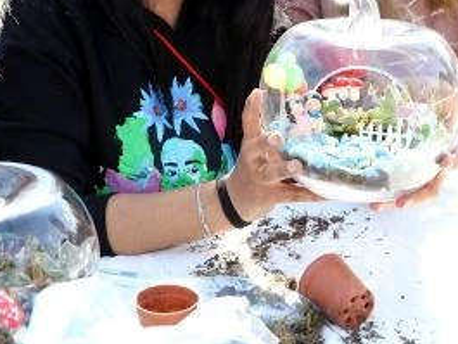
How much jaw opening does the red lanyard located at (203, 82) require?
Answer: 1 cm.
